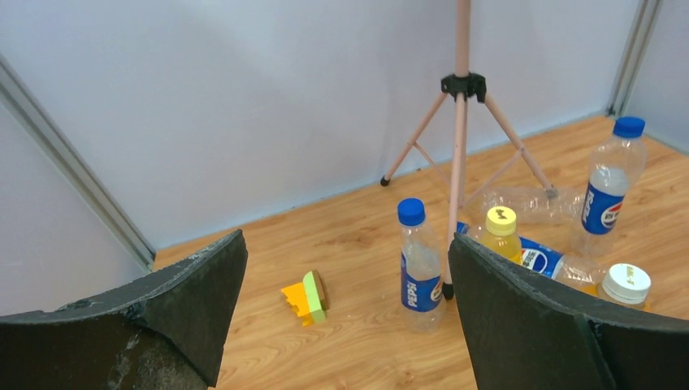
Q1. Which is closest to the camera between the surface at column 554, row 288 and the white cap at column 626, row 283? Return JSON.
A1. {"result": "surface at column 554, row 288"}

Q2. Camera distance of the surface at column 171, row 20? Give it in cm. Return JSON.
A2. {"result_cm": 55.1}

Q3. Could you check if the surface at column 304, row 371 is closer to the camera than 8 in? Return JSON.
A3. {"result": false}

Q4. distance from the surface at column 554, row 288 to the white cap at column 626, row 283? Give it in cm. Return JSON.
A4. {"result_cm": 27.4}

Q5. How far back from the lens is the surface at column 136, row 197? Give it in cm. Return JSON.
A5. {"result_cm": 70.2}

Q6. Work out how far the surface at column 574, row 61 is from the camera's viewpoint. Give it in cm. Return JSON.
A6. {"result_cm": 79.3}

